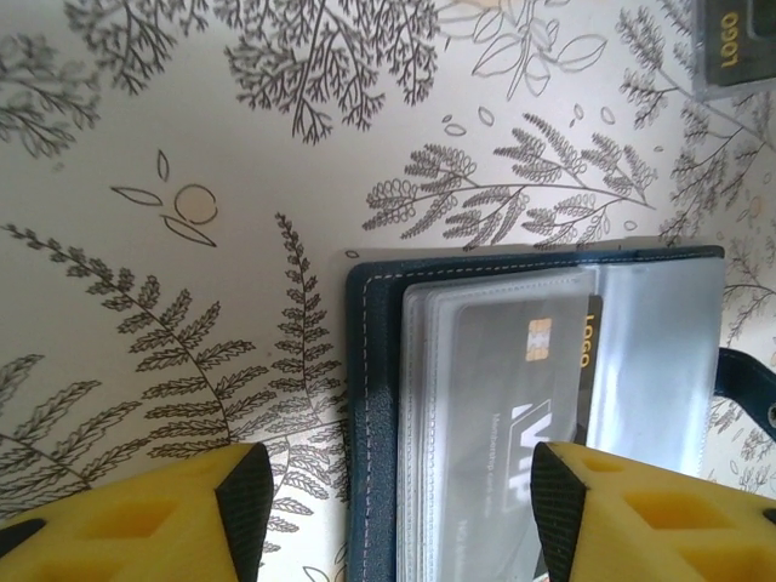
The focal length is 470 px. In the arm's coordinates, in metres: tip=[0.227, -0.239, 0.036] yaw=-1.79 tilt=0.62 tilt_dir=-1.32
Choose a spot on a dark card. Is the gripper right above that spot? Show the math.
Dark card: at (521, 400)
Going straight down, the gripper lands at: (361, 432)
Offset right in the picture ≈ 0.043 m
Offset up in the picture ≈ -0.001 m
Picture right, in the arm's axes = (cos(yaw), sin(yaw)) = (cos(-1.79), sin(-1.79)) = (-0.217, -0.976)
Picture up, in the arm's axes = (-sin(yaw), cos(yaw)) = (0.976, -0.217)
Move = offset right · picture right + offset up · picture up = 0.043 · (-0.217, -0.976) + (-0.001) · (0.976, -0.217) = (-0.010, -0.042) m
Goal = tip + move = (0.227, -0.239) + (-0.010, -0.042) = (0.217, -0.281) m
Length of the move = √((-0.010)² + (-0.042)²) = 0.043 m
Lined up (within 0.02 m)? 0.043 ≥ 0.02, so no
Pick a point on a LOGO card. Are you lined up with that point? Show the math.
LOGO card: at (734, 43)
Going straight down, the gripper lands at: (361, 432)
Offset right in the picture ≈ 0.133 m
Offset up in the picture ≈ 0.099 m
Picture right, in the arm's axes = (cos(yaw), sin(yaw)) = (cos(-1.79), sin(-1.79)) = (-0.217, -0.976)
Picture up, in the arm's axes = (-sin(yaw), cos(yaw)) = (0.976, -0.217)
Move = offset right · picture right + offset up · picture up = 0.133 · (-0.217, -0.976) + 0.099 · (0.976, -0.217) = (0.068, -0.151) m
Goal = tip + move = (0.227, -0.239) + (0.068, -0.151) = (0.295, -0.390) m
Length of the move = √(0.068² + (-0.151)²) = 0.166 m
Lined up (within 0.02 m)? 0.166 ≥ 0.02, so no
